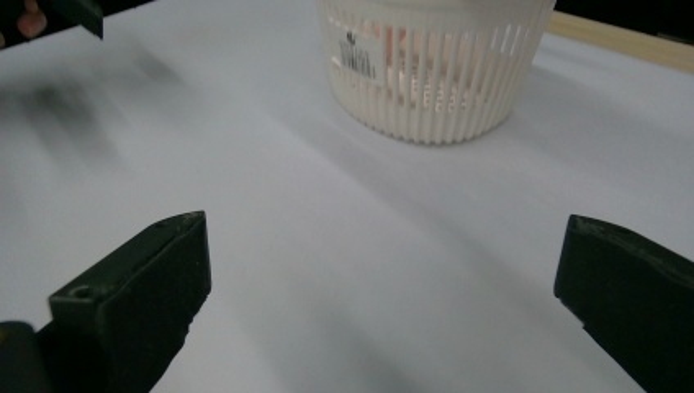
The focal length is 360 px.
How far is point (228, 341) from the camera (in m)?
0.173
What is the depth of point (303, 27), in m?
0.381
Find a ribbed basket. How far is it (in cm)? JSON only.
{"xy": [429, 61], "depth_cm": 20.0}
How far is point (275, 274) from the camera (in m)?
0.195
